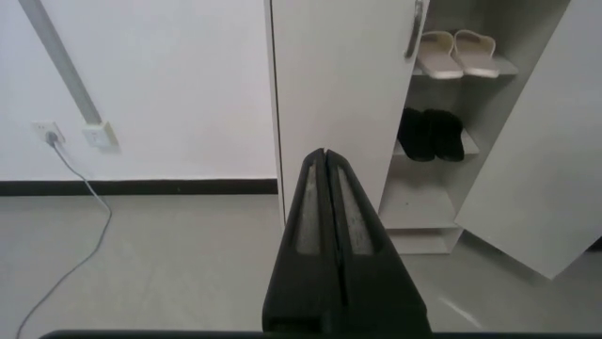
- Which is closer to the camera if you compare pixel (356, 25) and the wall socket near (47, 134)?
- Pixel (356, 25).
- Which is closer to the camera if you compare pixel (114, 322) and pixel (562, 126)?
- Pixel (562, 126).
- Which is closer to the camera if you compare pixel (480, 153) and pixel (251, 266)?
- Pixel (480, 153).
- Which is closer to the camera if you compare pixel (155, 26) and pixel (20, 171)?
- Pixel (155, 26).
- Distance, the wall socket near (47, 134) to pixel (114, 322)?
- 22.1 inches.
